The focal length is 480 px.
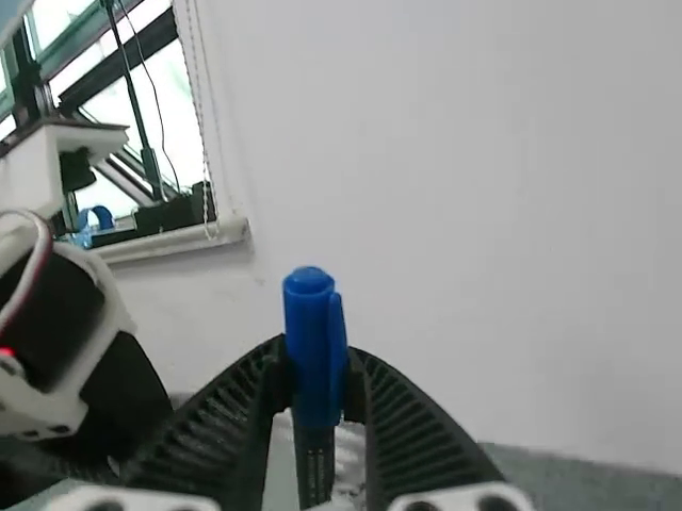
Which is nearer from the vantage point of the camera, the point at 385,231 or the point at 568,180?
the point at 568,180

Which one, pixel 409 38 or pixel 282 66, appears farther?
pixel 282 66

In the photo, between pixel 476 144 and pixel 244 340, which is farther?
pixel 244 340

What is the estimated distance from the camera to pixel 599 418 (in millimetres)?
411

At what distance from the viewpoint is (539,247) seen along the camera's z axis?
409 mm

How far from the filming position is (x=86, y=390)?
0.424ft

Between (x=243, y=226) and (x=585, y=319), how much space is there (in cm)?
41.9

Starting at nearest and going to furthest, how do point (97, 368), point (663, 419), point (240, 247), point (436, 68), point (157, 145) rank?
point (97, 368) → point (663, 419) → point (436, 68) → point (240, 247) → point (157, 145)

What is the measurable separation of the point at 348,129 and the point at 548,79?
0.203 m

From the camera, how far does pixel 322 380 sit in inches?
4.62

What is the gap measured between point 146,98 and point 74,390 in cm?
102.5

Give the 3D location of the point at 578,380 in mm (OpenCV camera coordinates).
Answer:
(194, 107, 414)

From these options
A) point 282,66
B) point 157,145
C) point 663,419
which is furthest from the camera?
point 157,145

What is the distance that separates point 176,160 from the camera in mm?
986

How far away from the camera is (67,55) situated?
3.815 ft

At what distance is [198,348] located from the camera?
0.765 metres

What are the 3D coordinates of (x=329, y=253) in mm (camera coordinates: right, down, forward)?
(-26, -3, 557)

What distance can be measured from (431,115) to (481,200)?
0.093m

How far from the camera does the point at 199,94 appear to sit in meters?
0.649

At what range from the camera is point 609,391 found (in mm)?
401

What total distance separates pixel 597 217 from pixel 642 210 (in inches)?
1.21

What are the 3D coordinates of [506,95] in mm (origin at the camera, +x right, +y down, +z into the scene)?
(130, -135, 405)

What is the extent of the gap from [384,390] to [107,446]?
3.64 inches
